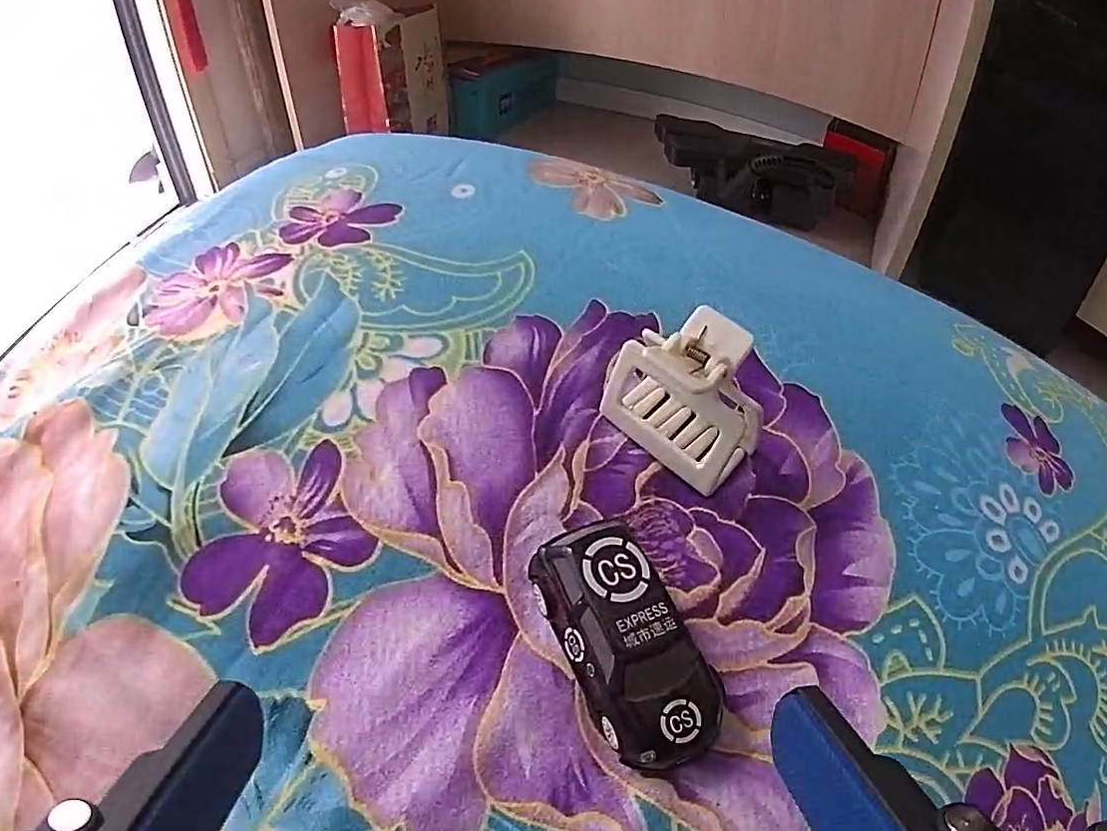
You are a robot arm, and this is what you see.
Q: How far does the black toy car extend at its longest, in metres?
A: 0.07
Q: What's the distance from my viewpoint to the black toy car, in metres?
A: 0.15
